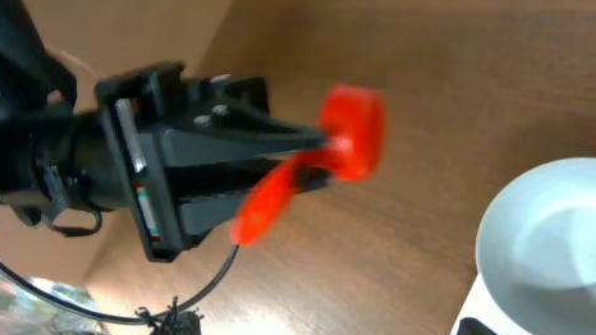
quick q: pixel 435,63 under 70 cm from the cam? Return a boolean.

true

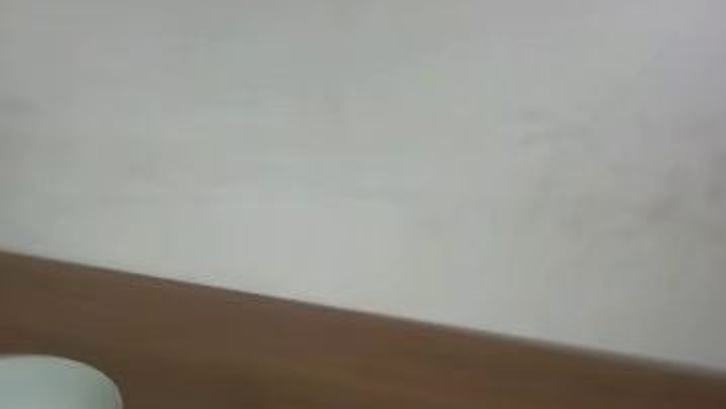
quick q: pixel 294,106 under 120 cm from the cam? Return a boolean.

true

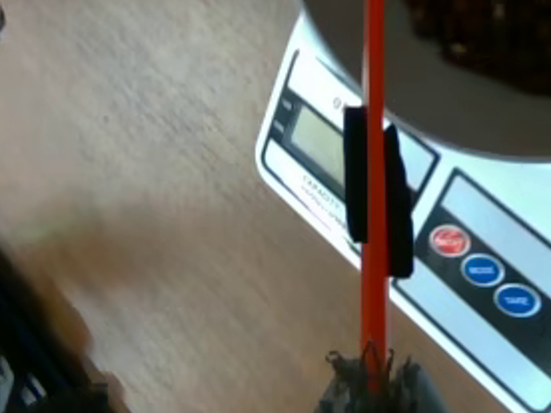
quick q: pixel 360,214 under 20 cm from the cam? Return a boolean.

true

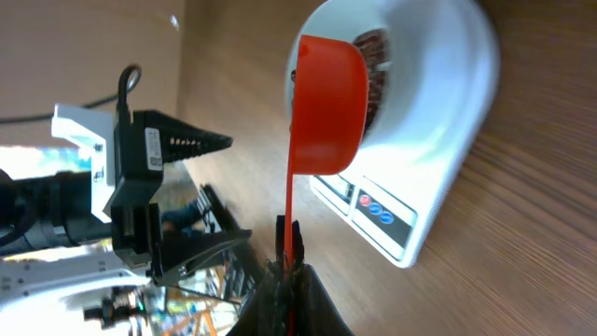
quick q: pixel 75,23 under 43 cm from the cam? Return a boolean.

false

